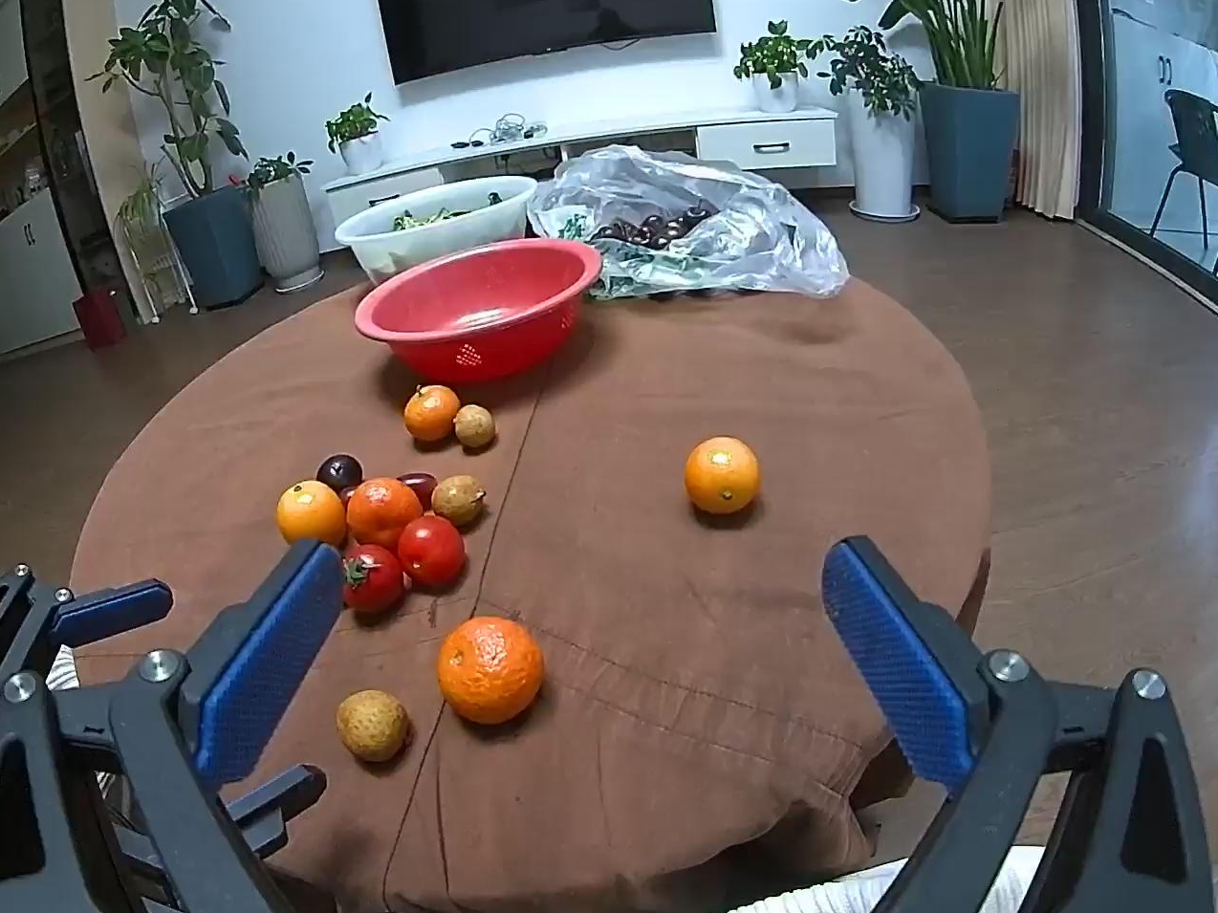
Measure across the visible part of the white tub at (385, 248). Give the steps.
Actual size ≈ 19.7 cm
Edge pixels: (353, 251), (533, 192)
Size in the image = √((533 - 353)² + (251 - 192)²) = 189 px
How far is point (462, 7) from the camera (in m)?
2.09
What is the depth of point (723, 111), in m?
2.10
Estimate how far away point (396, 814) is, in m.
0.16
